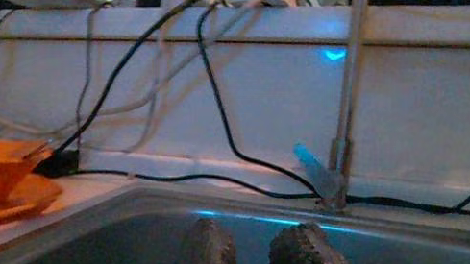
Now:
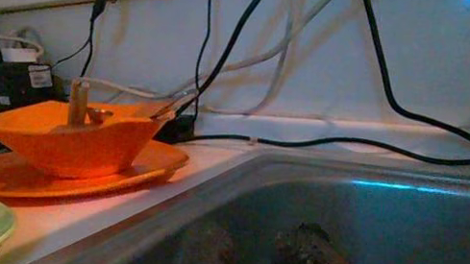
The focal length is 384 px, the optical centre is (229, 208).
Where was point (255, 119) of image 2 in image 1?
[134, 156]
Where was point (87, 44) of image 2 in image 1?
out of view
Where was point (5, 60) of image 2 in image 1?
out of view
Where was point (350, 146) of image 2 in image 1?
[211, 181]
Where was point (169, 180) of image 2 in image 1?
[43, 211]
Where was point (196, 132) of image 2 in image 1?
[80, 166]
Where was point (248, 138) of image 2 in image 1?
[126, 173]
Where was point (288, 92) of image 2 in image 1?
[161, 134]
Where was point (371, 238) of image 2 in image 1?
hidden
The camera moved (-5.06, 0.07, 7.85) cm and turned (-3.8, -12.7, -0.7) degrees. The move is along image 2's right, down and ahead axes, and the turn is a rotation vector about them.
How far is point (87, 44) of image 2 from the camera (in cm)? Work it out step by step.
Same point in image 1: out of view, so can't triangulate
Depth by eye ≈ 63.7 cm
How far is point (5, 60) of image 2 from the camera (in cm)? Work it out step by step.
Same point in image 1: out of view, so can't triangulate
Depth by eye ≈ 63.1 cm
